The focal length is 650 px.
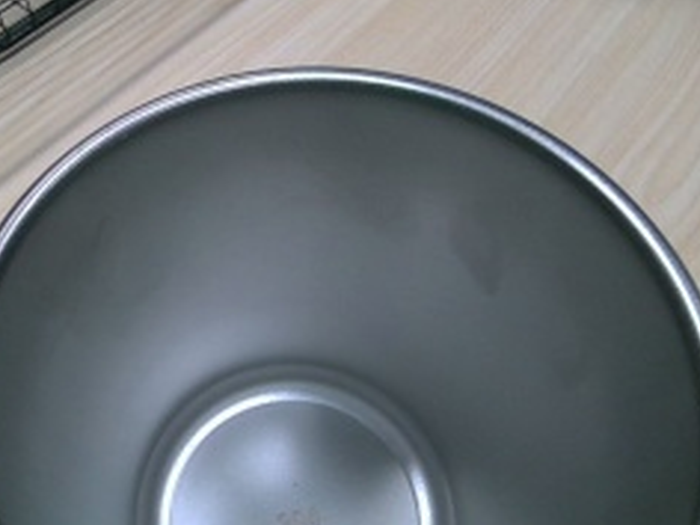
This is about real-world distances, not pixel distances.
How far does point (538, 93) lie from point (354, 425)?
179mm

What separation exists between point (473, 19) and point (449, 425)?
0.214m

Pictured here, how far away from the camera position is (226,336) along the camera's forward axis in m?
0.110

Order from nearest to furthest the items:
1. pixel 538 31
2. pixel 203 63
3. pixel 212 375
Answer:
1. pixel 212 375
2. pixel 203 63
3. pixel 538 31

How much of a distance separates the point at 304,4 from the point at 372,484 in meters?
0.219

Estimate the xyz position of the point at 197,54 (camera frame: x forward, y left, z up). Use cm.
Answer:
(25.0, 6.0, 8.1)

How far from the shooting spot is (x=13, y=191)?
205mm

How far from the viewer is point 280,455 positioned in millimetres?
114

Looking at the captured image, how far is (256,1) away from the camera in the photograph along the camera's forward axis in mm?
272

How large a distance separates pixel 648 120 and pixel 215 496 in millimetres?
215

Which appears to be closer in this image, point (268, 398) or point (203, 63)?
point (268, 398)

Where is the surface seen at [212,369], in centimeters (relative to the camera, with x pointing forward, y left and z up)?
(11.3, 2.5, -1.9)

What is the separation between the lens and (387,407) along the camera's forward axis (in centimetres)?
11.8

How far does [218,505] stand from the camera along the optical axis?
0.353 feet

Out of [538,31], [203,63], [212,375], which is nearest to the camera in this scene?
[212,375]

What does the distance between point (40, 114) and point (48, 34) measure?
0.046 metres

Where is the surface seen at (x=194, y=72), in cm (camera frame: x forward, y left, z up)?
(24.5, 6.0, 7.3)

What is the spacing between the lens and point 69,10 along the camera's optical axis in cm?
25.9

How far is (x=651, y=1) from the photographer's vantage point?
0.294 m

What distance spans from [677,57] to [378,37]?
11.6 cm

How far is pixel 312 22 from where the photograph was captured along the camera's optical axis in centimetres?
26.7
